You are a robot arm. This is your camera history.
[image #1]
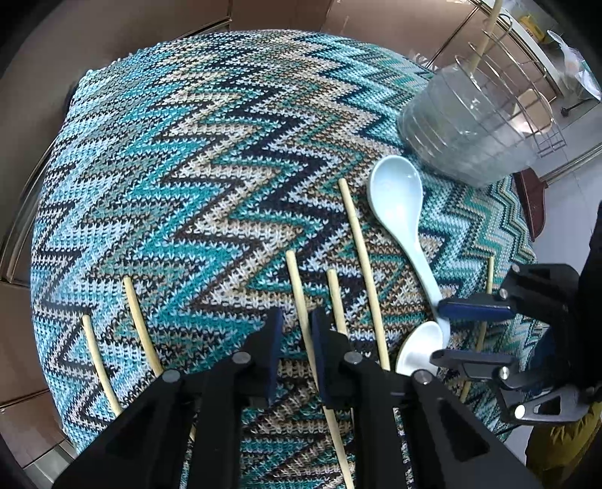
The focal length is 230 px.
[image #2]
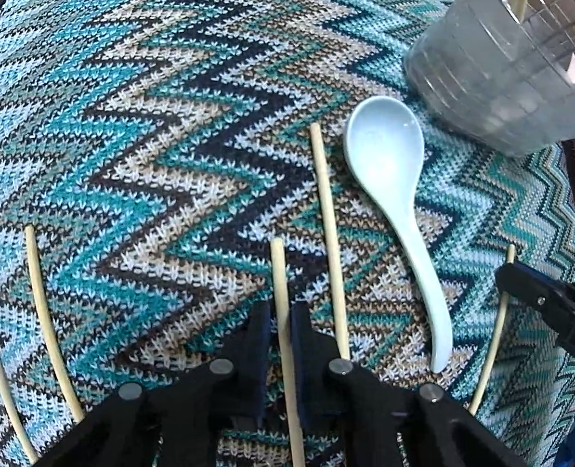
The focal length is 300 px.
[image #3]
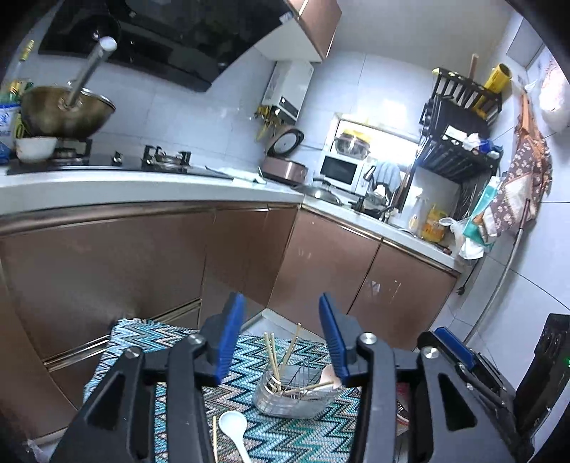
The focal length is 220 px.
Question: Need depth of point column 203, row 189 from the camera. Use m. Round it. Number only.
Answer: 0.51

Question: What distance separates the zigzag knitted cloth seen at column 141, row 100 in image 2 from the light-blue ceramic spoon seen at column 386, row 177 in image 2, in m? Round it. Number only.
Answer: 0.13

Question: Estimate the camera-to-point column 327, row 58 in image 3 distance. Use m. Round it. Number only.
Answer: 1.39

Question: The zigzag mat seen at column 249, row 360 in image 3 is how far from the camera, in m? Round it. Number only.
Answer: 0.45

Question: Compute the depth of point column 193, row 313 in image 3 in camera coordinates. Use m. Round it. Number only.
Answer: 0.67

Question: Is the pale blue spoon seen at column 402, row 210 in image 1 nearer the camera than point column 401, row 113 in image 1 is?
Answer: Yes.

